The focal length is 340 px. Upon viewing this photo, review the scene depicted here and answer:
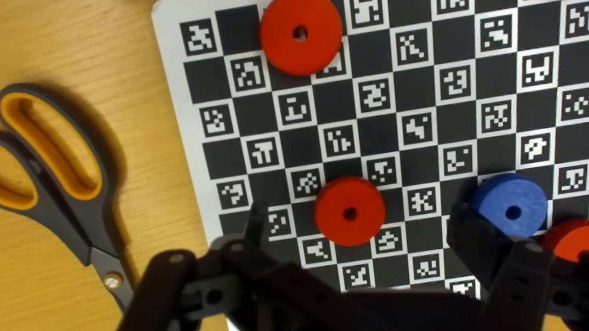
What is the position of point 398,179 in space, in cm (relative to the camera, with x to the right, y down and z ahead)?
(5.4, 0.7, 18.0)

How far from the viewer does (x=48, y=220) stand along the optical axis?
0.189m

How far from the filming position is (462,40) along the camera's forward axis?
16.2 centimetres

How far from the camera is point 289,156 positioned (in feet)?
0.578

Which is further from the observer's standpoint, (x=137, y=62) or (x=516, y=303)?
(x=137, y=62)

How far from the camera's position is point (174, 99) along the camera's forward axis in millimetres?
168

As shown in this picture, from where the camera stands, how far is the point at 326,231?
17.5 centimetres

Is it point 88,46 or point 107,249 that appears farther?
point 107,249

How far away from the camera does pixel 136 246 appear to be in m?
0.206

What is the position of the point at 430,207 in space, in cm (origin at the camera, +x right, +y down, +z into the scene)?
(7.3, 2.2, 18.4)

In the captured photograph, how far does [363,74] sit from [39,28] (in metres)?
0.161

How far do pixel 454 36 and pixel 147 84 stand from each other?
0.155m

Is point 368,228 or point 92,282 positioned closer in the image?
point 368,228

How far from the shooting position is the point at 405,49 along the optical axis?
16.3 cm

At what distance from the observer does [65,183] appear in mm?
182

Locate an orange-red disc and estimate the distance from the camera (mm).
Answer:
[333,204], 171 mm

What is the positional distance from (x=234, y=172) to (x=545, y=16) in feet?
0.551

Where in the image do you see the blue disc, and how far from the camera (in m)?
(515, 198), 0.172 m

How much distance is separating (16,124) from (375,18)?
0.186 meters
